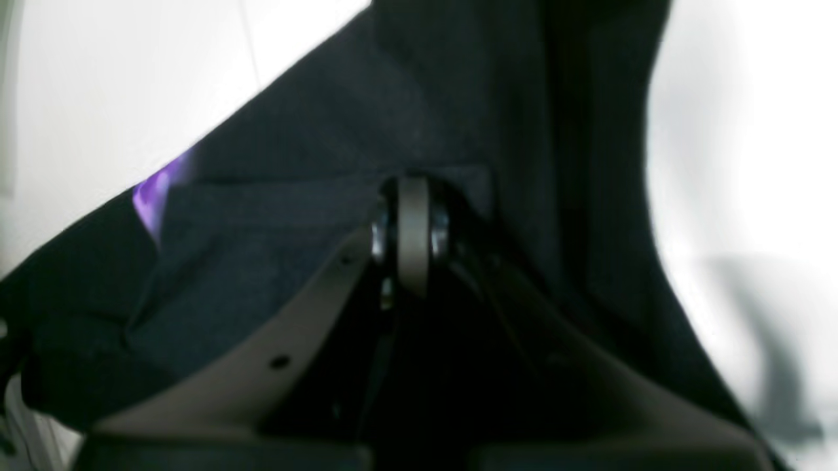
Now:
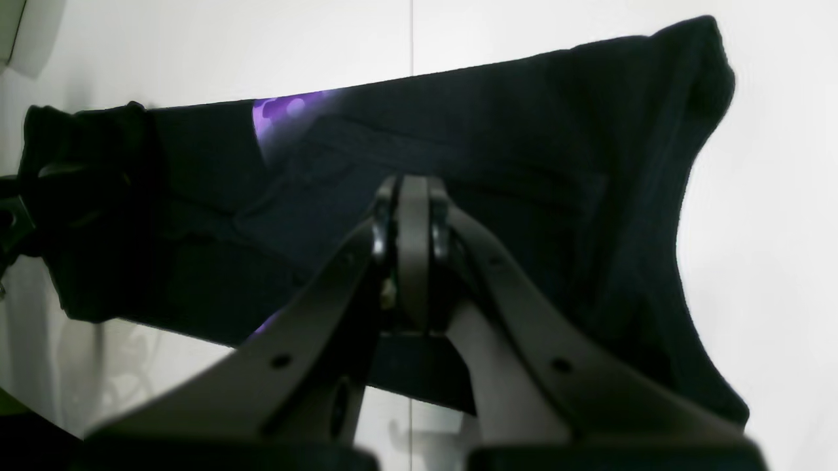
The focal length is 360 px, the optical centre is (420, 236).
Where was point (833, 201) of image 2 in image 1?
out of view
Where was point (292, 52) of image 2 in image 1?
[157, 119]
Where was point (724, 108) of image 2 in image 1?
[667, 7]
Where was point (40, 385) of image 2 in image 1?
out of view
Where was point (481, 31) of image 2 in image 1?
[313, 21]
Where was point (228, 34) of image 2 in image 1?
[108, 120]
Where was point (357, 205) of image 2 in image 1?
[237, 289]
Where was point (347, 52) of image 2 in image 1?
[199, 101]
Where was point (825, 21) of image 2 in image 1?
out of view
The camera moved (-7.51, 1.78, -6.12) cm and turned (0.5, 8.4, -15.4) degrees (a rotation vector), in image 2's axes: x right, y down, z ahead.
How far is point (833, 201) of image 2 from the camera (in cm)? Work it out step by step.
In image 1: out of view, so can't triangulate
Depth by eye ≈ 14.4 cm
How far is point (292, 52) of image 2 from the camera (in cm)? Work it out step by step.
In image 1: (157, 119)
Lens distortion: small
With the camera's turn undone = (157, 119) rotated by (-0.5, -8.4, 15.4) degrees = (115, 27)
Disparity in x = 115 - 292 = -177 px
Pixels from centre = 115 - 420 = -305 px
Depth = (focal length · move right - pixels from centre · move ahead) / disparity = (360 · (-7.51) - (-305) · (-6.12)) / (-177) = (-2703.6 - 1866.6) / (-177) = -4570.2 / (-177) = 25.8 cm
